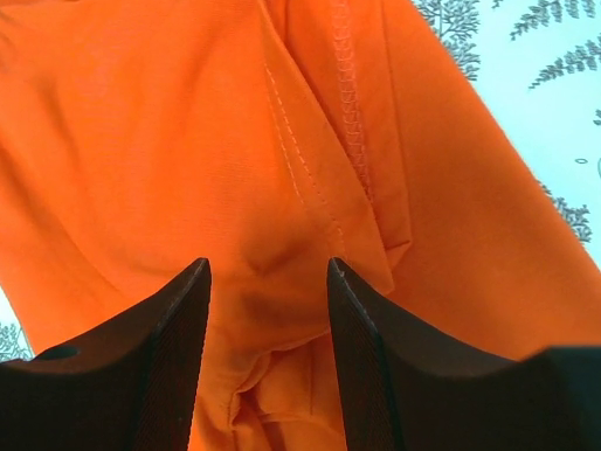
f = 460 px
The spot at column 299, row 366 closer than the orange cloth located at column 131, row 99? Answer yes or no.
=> yes
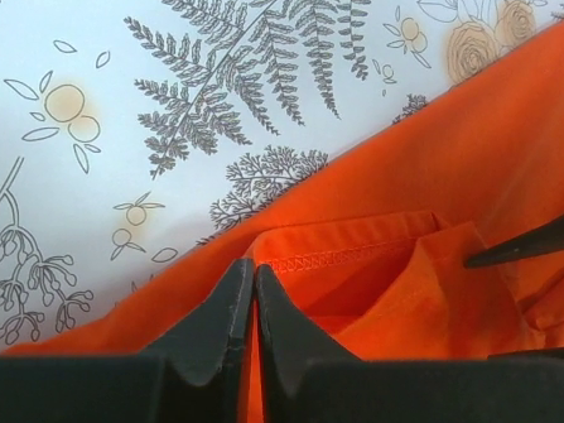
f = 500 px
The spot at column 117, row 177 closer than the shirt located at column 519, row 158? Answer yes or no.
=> yes
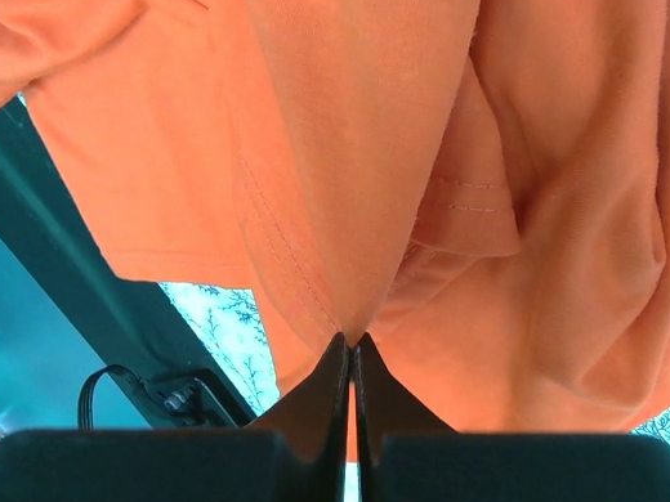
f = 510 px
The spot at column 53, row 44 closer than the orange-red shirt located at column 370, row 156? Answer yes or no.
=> no
